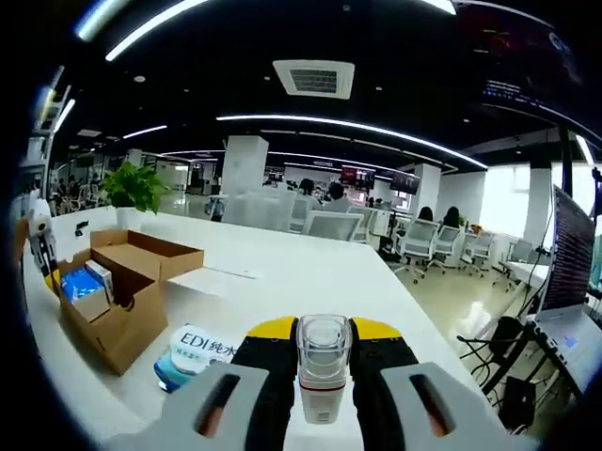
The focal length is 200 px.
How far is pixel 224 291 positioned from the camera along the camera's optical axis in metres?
0.417

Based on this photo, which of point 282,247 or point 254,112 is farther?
point 254,112

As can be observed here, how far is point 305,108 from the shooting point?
313.6cm

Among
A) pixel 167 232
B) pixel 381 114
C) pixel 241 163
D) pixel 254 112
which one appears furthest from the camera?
pixel 241 163

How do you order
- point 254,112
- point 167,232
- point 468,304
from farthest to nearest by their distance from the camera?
1. point 254,112
2. point 468,304
3. point 167,232

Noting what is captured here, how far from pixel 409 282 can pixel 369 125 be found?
293.4cm

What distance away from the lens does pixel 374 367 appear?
2.38 inches

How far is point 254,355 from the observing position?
65 mm

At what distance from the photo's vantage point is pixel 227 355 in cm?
17.1

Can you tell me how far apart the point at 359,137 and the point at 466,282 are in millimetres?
3844

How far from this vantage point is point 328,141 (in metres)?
4.571

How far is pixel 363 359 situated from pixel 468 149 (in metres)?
5.061

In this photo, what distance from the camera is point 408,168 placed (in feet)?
15.917

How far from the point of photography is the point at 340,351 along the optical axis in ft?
0.261

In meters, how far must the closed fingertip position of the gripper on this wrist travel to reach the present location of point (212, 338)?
0.171

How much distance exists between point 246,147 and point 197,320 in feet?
16.948

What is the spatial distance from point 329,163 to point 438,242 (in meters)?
2.967

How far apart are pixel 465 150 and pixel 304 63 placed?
398.6cm

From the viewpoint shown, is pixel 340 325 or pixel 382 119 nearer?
pixel 340 325

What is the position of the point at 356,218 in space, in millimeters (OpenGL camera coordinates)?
(278, 75, -1362)

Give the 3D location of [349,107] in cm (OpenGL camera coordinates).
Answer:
(55.8, 209.8, -291.9)

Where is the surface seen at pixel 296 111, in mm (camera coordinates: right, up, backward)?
(-384, 2244, -3276)

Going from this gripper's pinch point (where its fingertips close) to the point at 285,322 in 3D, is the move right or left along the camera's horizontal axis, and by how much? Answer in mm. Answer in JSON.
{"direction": "left", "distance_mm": 28}

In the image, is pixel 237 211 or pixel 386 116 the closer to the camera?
pixel 237 211

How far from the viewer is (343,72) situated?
1783 millimetres

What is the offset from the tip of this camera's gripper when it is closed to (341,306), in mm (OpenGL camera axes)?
(47, -127, -312)

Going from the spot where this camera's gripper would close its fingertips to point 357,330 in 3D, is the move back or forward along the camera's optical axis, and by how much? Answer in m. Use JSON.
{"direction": "back", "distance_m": 0.040}
